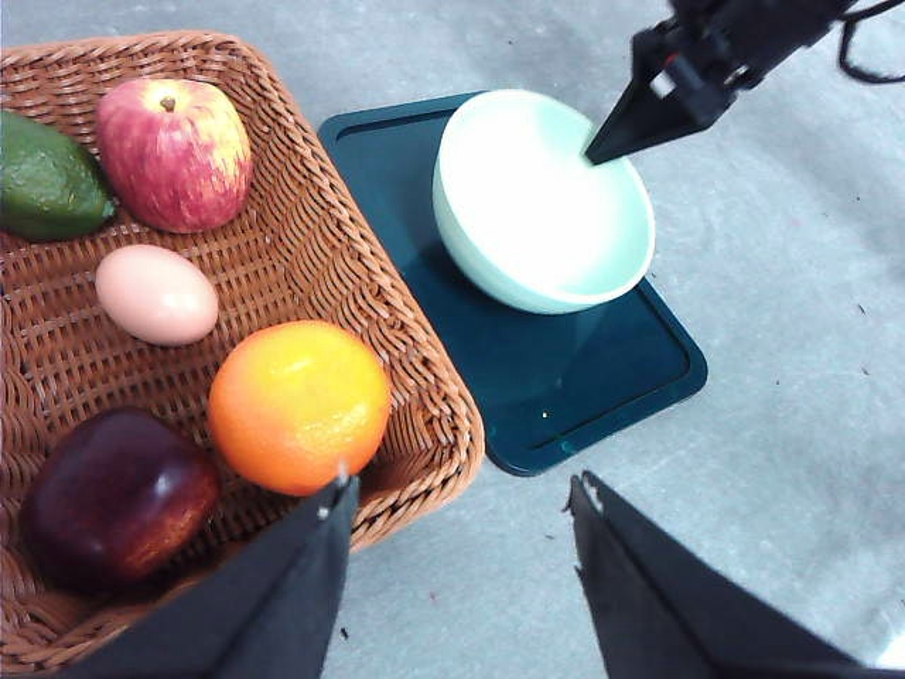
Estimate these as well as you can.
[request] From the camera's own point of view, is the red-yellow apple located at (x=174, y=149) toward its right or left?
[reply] left
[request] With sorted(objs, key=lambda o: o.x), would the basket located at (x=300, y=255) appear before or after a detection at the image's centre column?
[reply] before
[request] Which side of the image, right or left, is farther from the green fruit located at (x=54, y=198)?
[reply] right
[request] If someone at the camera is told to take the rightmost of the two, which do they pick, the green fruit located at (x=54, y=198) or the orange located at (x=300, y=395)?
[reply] the orange
